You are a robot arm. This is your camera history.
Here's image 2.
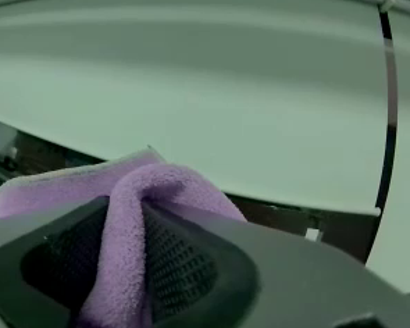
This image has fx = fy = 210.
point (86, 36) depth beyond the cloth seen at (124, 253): 416 mm
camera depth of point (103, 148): 557 mm
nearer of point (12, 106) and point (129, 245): point (129, 245)
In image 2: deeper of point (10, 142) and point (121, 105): point (10, 142)
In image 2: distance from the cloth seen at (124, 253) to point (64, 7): 863 mm
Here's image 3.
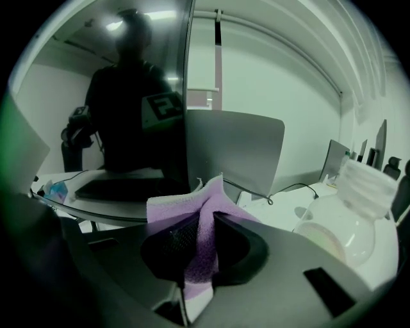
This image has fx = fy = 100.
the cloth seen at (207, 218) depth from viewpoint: 97 mm
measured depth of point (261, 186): 258 mm
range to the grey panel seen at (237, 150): 201 mm
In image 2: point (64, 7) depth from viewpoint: 506 mm
